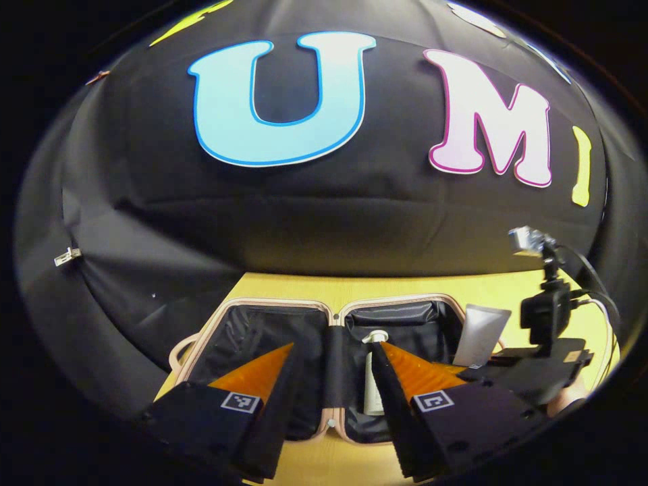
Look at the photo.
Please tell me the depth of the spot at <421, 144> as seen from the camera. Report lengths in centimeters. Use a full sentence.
The spot at <421, 144> appears at a camera distance of 29.8 centimeters.
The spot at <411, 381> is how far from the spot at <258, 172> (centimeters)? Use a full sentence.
The direct distance between the spot at <258, 172> and the spot at <411, 381> works out to 36.5 centimeters.
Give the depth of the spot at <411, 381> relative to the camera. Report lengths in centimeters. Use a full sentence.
Judging by eye, the spot at <411, 381> is 8.3 centimeters from the camera.
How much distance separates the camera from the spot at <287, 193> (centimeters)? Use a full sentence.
Along the camera's viewing axis, the spot at <287, 193> is 36.3 centimeters out.
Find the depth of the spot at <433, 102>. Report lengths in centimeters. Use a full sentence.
Measured from the camera, the spot at <433, 102> is 25.1 centimeters away.
